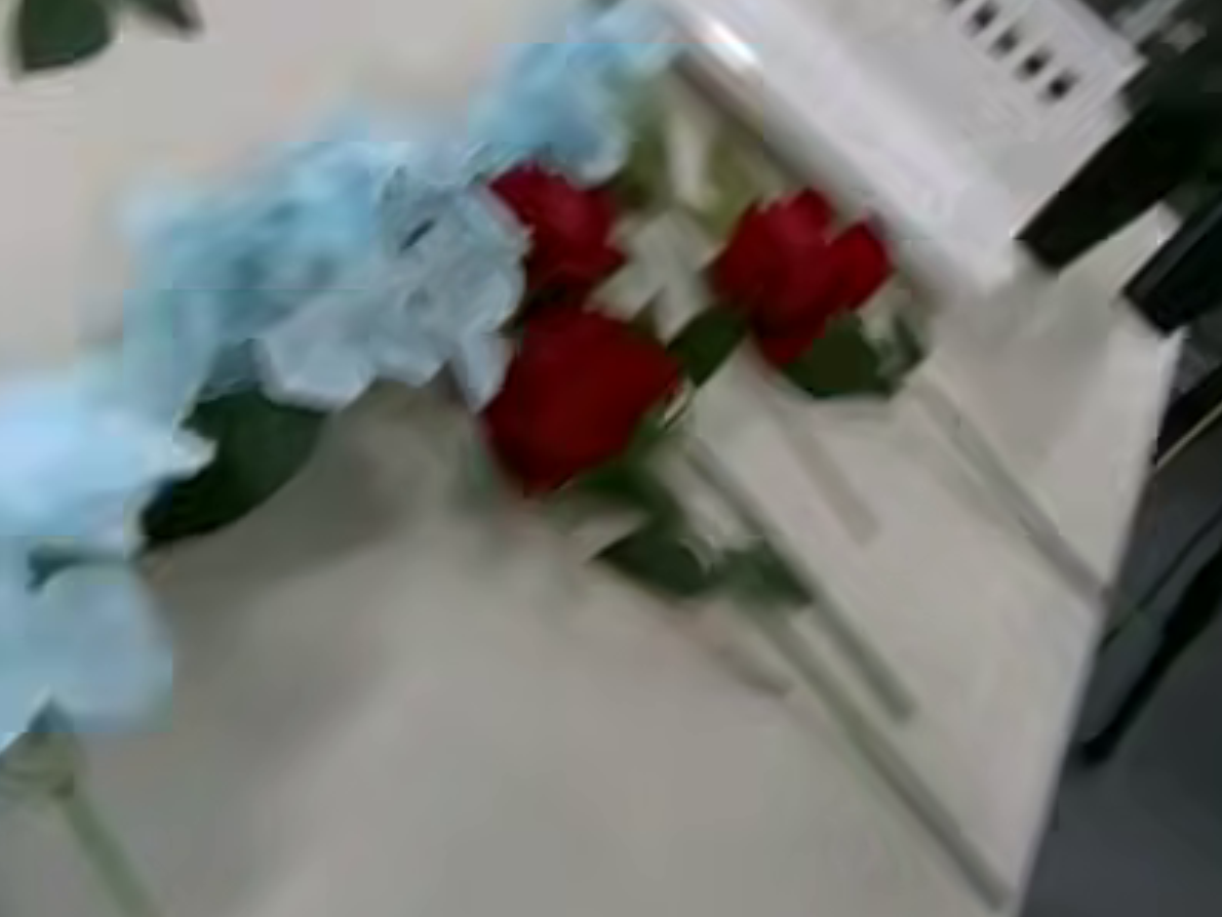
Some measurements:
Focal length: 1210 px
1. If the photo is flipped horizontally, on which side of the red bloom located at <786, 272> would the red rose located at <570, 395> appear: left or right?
right
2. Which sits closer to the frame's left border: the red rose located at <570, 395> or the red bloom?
the red rose
